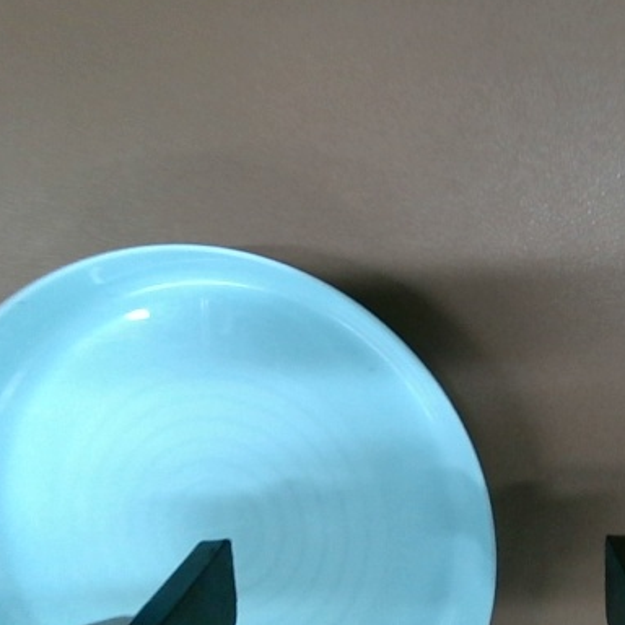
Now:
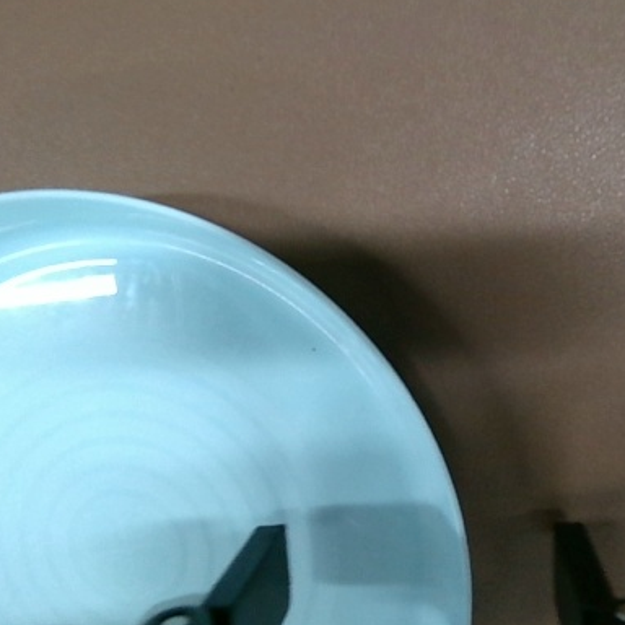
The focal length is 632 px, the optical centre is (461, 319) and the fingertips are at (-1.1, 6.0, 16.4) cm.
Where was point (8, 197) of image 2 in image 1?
[118, 254]
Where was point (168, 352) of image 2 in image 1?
[252, 368]
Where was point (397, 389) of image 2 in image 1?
[440, 400]
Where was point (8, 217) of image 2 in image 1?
[115, 269]
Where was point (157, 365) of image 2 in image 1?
[243, 379]
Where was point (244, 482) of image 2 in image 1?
[310, 471]
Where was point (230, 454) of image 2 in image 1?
[299, 449]
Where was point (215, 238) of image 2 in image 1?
[295, 279]
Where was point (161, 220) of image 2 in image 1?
[254, 266]
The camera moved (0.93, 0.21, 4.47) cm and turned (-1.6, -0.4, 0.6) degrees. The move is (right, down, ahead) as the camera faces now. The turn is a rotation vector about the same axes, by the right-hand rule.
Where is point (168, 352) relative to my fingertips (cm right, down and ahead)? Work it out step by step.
In image 1: (252, 368)
Lens distortion: small
Without the rotation = (252, 368) rotated by (1.6, 0.4, -0.6) degrees = (258, 352)
Shift in x = 258 - 168 = 90 px
Pixels from centre = 258 - 461 = -203 px
Depth = (focal length × move right - pixels from centre × move ahead) / shift = (632 × 0.93 - (-203) × 4.47) / 90 = (587.76 - (-907.41)) / 90 = 1495.17 / 90 = 16.6 cm
Right of the camera = (x - centre x) × depth / focal length = (168 - 461) × 16.6 / 632 = -7.7 cm
Down from the camera = (y - centre y) × depth / focal length = (352 - 319) × 16.6 / 632 = 0.9 cm
Offset = (right, down, depth) - fingertips = (-7.7, 0.9, 16.6) - (-1.1, 6.0, 16.4) = (-6.6, -5.1, 0.2) cm
Would the fingertips close on that exact spot? no
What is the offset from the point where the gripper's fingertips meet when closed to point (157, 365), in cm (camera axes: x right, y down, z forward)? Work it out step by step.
In image 1: (243, 379)
Lens distortion: small
Without the rotation = (243, 379) rotated by (1.6, 0.4, -0.6) degrees = (249, 363)
Shift in x = 249 - 157 = 92 px
Pixels from centre = 249 - 461 = -212 px
Depth = (focal length × move right - pixels from centre × move ahead) / shift = (632 × 0.93 - (-212) × 4.47) / 92 = (587.76 - (-947.64)) / 92 = 1535.4 / 92 = 16.7 cm
Right of the camera = (x - centre x) × depth / focal length = (157 - 461) × 16.7 / 632 = -8.0 cm
Down from the camera = (y - centre y) × depth / focal length = (365 - 319) × 16.7 / 632 = 1.2 cm
Offset = (right, down, depth) - fingertips = (-8.0, 1.2, 16.7) - (-1.1, 6.0, 16.4) = (-6.9, -4.8, 0.3) cm
Would the fingertips close on that exact spot? no
